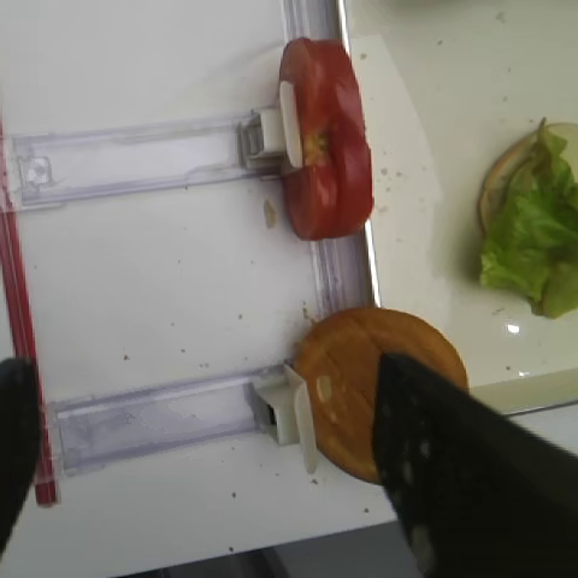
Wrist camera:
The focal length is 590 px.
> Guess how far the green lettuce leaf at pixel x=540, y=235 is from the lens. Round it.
Depth: 30 centimeters.
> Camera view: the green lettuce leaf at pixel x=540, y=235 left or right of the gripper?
For the green lettuce leaf at pixel x=540, y=235, it's right.
